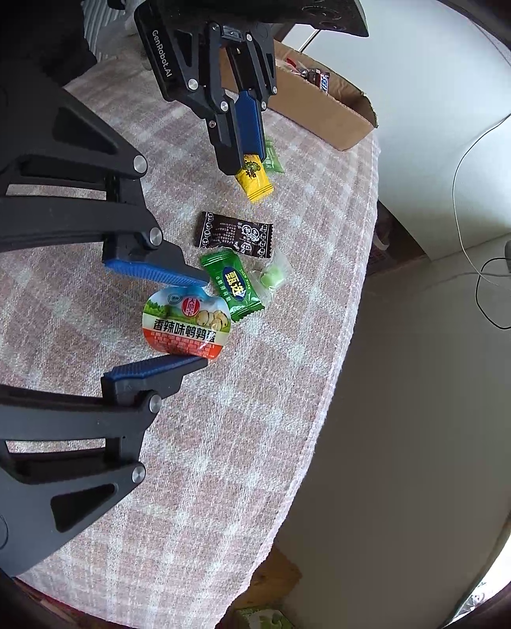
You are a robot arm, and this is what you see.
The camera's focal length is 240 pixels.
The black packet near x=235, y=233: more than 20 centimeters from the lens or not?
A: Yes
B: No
B
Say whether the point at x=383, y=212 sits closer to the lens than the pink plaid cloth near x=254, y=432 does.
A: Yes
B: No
B
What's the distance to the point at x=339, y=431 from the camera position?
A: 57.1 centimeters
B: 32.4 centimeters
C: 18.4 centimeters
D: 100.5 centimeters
A
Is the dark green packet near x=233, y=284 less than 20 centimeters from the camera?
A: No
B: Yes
B
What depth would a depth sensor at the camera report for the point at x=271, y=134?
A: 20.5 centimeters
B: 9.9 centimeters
A
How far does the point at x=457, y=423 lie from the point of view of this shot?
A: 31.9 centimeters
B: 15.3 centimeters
A
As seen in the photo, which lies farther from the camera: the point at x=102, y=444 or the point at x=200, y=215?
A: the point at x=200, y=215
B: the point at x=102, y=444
A
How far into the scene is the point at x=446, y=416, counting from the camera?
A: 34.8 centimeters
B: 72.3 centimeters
A
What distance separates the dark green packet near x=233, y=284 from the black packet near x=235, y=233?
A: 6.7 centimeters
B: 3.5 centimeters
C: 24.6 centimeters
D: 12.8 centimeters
B
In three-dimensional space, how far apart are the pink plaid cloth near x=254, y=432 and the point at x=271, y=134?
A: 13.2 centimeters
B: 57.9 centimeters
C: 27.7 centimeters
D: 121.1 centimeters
C
